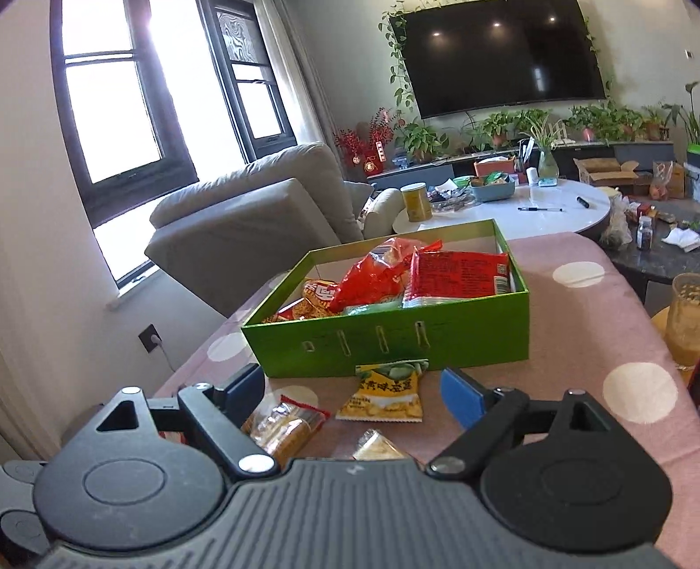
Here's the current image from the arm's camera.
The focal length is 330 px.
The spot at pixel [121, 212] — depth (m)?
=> Somewhere near 1.093 metres.
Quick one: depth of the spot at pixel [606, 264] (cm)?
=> Somewhere near 32.2 centimetres.
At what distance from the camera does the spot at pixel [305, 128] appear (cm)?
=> The camera is 222.9 centimetres from the spot at pixel [305, 128].
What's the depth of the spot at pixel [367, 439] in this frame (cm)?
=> I'd estimate 20.4 centimetres.
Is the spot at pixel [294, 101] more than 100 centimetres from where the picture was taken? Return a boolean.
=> True
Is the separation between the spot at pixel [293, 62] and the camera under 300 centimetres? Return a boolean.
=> True
